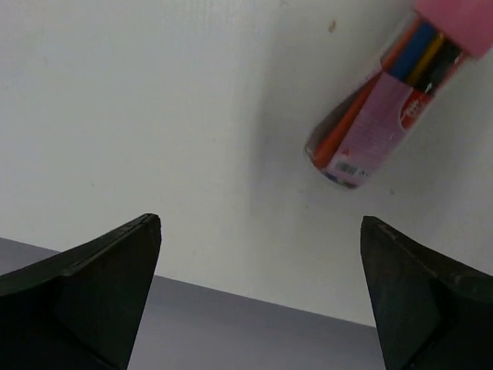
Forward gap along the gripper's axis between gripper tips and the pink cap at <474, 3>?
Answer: 7.9 centimetres
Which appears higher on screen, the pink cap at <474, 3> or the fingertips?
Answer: the pink cap at <474, 3>
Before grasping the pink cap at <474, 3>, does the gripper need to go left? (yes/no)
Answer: no
